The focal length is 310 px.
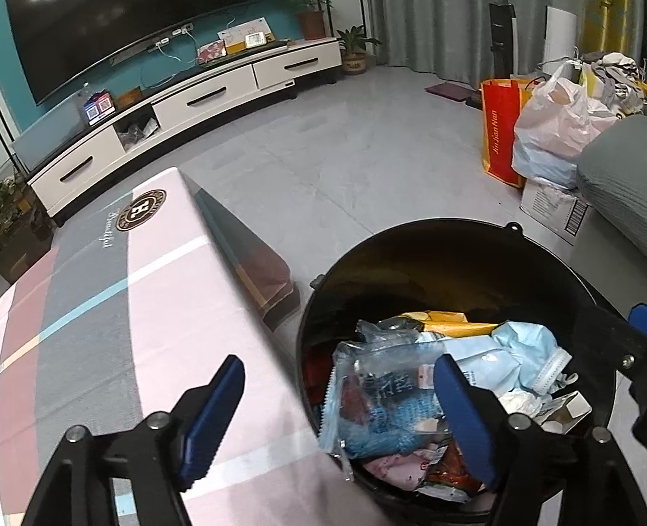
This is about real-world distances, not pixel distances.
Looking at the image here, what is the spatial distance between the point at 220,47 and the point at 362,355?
2045 millimetres

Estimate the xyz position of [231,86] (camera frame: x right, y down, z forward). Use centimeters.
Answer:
(-52.6, -100.4, 150.8)

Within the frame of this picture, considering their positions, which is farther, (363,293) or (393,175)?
(393,175)

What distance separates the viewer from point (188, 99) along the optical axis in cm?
142.3

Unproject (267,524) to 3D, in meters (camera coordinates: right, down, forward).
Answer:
(-0.033, 0.140, 0.122)

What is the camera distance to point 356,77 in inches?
76.38

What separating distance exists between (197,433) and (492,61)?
2.113 m

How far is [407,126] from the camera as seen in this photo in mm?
1297

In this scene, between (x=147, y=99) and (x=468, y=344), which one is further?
(x=147, y=99)

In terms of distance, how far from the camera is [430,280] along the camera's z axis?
0.259m

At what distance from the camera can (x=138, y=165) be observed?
1499 millimetres

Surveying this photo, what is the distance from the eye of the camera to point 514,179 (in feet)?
2.868

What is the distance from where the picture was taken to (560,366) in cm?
15.8

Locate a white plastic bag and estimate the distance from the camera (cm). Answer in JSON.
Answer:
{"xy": [558, 116], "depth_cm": 53.3}

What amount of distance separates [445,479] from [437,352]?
3.34 inches

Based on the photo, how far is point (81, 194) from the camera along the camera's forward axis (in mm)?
1352

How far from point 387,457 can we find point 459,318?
0.472 feet

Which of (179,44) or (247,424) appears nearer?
(247,424)
